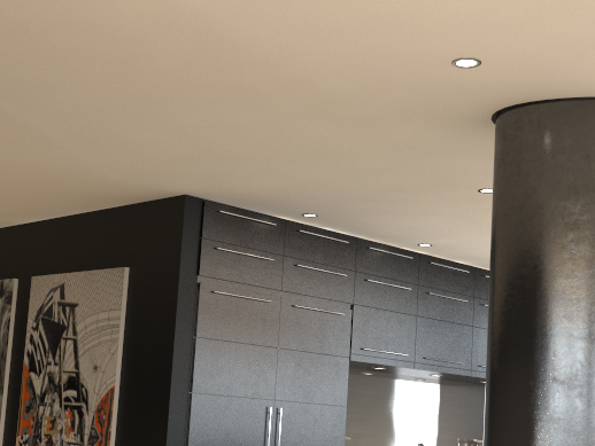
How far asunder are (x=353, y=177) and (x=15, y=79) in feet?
6.72

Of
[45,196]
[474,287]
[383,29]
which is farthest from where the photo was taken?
[474,287]

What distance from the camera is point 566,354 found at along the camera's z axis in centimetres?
392

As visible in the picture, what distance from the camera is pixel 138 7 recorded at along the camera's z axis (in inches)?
133

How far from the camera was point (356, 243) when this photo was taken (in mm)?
7280

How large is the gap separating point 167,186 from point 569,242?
2.73 meters

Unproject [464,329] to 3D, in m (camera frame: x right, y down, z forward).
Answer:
(1.31, 0.85, 8.11)

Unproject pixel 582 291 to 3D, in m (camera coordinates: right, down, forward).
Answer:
(1.08, 0.27, 3.95)

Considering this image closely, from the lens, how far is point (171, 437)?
5943mm

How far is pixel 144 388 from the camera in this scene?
615 cm

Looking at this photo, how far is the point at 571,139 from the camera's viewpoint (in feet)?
13.4

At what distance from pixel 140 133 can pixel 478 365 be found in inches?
167

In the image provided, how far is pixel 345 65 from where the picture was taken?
12.7 ft

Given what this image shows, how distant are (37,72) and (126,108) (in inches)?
20.7

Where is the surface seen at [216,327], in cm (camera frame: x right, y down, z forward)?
(-50, 65, 626)

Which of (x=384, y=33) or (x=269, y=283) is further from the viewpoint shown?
(x=269, y=283)

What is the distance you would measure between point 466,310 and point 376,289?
3.64ft

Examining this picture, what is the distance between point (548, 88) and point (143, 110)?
172cm

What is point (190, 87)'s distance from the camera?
13.7ft

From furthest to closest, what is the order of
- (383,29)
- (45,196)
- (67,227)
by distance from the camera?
(67,227)
(45,196)
(383,29)

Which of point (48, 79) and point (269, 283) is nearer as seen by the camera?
point (48, 79)

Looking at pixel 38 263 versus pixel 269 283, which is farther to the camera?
pixel 38 263

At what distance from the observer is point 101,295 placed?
659 cm
